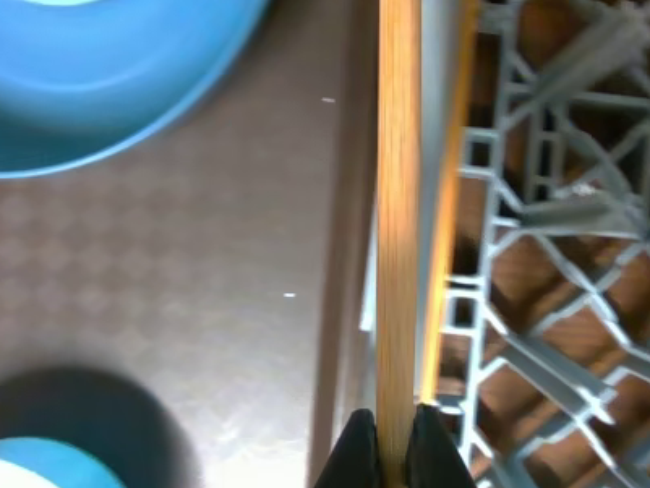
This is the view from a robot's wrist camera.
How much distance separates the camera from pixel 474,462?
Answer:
22.5 cm
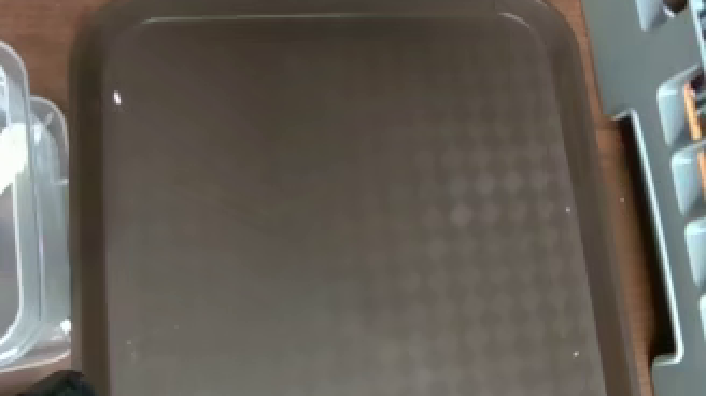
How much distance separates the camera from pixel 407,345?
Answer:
39.5 cm
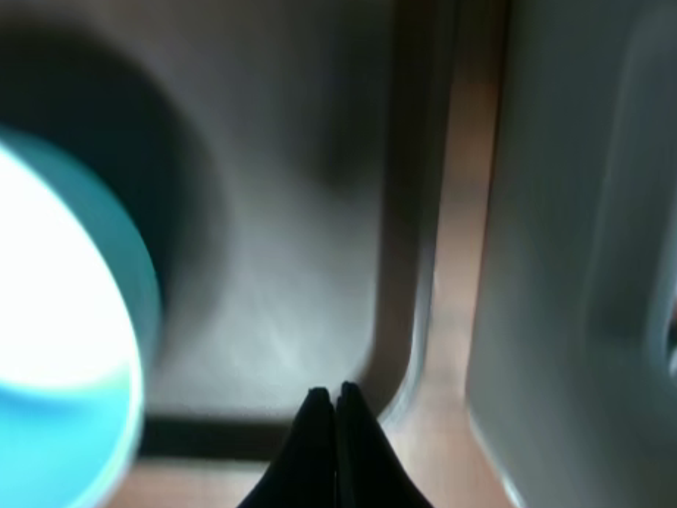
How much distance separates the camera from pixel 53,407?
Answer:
16.5 cm
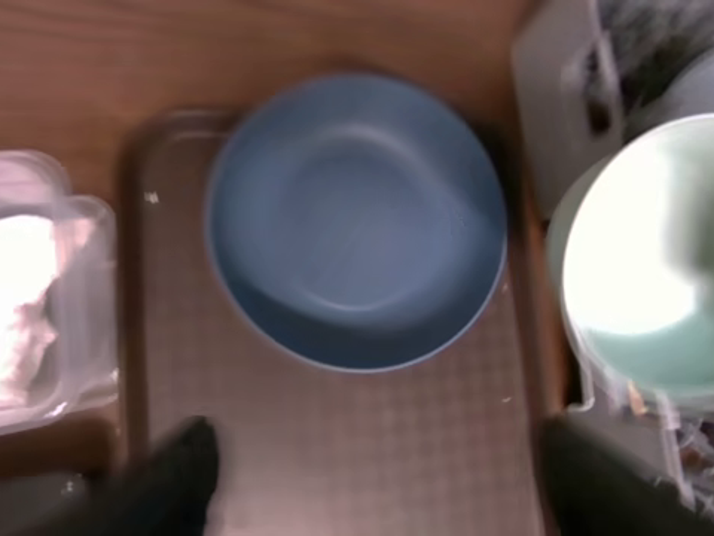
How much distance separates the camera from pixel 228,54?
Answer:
37.4 cm
